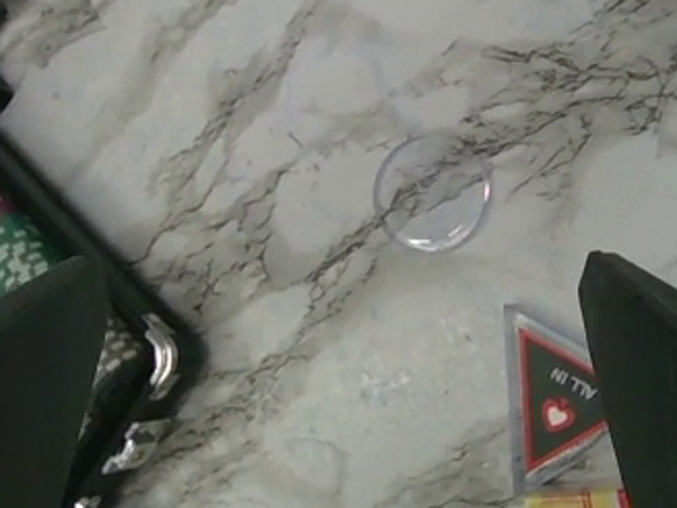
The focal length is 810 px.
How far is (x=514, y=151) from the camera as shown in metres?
0.327

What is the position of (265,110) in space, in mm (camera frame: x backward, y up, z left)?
(-382, 68, 35)

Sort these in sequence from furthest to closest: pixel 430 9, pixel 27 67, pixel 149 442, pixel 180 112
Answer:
pixel 27 67
pixel 180 112
pixel 149 442
pixel 430 9

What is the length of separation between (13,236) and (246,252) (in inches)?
4.45

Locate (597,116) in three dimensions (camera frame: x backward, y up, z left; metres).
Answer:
(-0.312, 0.054, -0.102)

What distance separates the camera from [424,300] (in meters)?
0.342

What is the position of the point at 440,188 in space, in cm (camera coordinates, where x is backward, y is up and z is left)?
(-33.8, 2.8, -4.3)

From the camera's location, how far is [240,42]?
39.1cm

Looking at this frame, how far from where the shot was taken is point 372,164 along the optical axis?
0.356m

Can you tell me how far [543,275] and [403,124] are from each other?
0.292ft

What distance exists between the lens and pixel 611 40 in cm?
31.1

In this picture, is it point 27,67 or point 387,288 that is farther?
point 27,67

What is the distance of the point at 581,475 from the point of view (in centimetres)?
31.0

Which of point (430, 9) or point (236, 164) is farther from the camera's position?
point (236, 164)

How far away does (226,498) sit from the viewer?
1.249ft

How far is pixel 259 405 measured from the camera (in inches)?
14.78

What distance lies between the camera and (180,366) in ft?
1.203

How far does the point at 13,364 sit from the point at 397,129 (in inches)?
10.09

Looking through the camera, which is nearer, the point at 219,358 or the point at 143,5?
the point at 219,358

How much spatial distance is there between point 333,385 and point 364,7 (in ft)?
0.555

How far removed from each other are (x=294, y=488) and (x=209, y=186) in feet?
0.471

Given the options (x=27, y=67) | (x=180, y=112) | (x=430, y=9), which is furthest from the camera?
(x=27, y=67)

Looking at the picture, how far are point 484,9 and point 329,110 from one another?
8.3 centimetres
